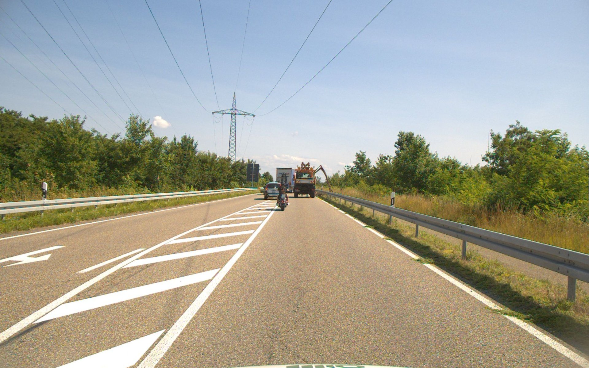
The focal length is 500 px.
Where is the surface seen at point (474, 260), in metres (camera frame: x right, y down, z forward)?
(3.50, 1.52, 9.91)

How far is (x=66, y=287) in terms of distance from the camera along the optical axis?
7.10 meters

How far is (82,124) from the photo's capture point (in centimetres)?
3132

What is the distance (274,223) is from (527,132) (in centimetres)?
2203

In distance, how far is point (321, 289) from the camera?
7220mm

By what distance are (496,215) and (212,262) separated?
1097cm

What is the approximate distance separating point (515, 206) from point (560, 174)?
2433mm

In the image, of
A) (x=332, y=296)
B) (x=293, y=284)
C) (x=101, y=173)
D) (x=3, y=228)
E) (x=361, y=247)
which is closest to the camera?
(x=332, y=296)

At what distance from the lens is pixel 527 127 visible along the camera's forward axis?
33.5m

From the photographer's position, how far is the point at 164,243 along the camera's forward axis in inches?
480

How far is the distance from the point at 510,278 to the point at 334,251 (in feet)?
14.0

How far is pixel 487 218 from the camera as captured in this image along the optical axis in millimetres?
17661

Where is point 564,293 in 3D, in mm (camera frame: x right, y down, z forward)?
(3529, 1420, 6593)

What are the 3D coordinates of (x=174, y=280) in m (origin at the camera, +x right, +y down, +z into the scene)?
(-1.94, 1.47, 7.70)

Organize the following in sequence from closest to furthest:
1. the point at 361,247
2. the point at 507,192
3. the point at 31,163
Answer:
1. the point at 361,247
2. the point at 507,192
3. the point at 31,163

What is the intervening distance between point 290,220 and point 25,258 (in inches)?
464

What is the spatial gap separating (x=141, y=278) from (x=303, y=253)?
161 inches

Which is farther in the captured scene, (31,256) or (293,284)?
(31,256)

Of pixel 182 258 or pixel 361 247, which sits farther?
pixel 361 247

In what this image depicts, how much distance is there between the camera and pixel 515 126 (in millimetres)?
34938

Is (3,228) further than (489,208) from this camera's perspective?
No

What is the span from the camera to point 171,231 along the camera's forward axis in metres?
15.1

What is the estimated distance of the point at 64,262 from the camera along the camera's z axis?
9.00m
